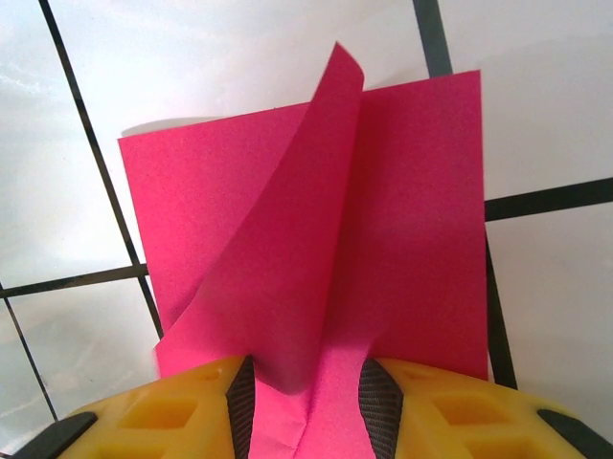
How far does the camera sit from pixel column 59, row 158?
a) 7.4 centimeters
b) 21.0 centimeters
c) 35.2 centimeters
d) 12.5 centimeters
d)
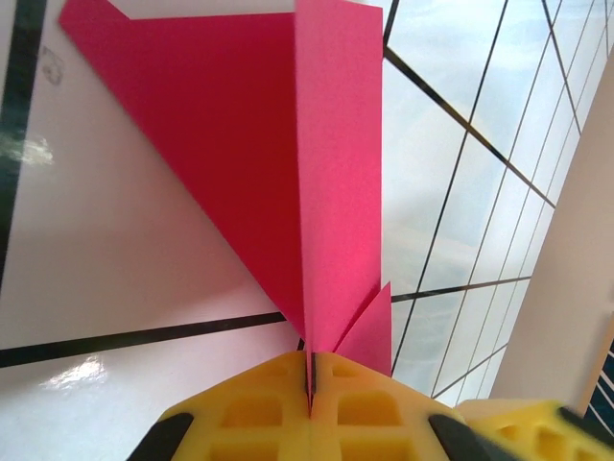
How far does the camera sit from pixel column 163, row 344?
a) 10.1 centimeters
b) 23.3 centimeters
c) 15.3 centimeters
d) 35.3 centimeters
a)
